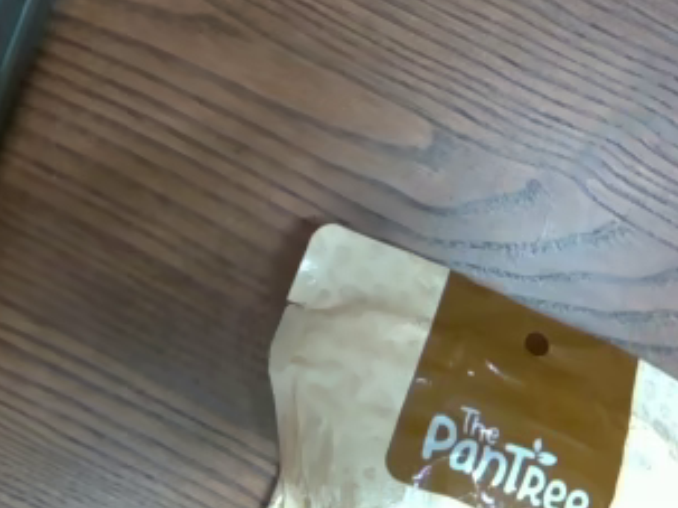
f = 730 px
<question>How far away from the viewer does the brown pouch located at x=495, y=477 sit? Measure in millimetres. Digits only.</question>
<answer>210</answer>
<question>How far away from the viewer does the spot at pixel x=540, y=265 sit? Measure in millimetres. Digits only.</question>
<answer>252</answer>
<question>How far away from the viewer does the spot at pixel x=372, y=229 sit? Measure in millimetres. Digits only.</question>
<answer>250</answer>
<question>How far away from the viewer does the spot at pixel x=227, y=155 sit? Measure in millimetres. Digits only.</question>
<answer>247</answer>
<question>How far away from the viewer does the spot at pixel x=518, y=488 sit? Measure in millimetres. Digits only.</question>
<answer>211</answer>
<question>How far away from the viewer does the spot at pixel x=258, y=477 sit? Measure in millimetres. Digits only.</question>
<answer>256</answer>
